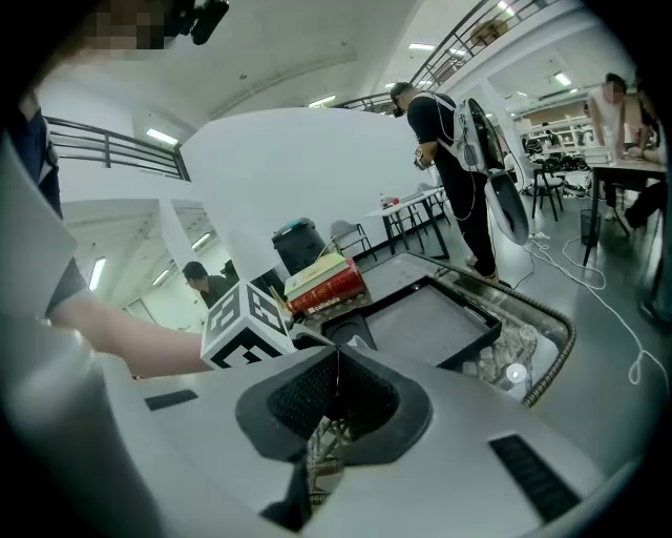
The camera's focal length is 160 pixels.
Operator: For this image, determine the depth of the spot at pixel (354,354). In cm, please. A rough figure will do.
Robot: Approx. 9cm.
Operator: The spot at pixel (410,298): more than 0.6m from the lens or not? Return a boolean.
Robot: False
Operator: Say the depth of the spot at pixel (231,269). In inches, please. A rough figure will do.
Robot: Approx. 65in.
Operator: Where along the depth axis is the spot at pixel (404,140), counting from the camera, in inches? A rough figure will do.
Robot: Approx. 91in.
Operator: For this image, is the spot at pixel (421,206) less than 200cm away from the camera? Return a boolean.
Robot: False
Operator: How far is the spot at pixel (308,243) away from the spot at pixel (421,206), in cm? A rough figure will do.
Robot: Approx. 215cm.
